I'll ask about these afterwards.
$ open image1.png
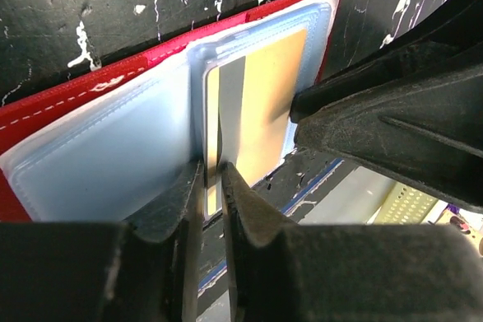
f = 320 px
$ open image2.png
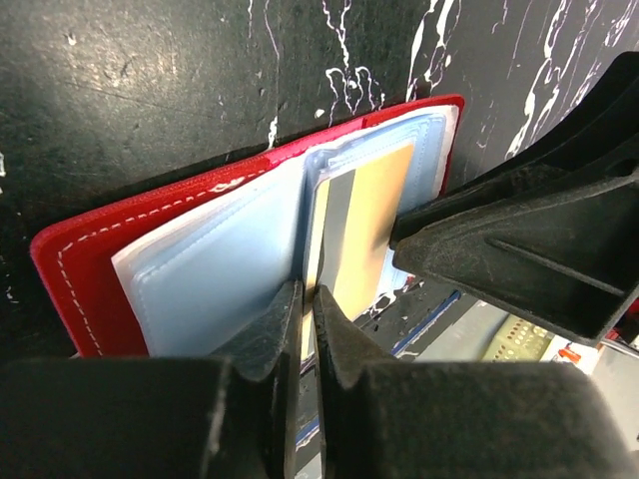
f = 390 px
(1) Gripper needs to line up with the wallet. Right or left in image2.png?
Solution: left
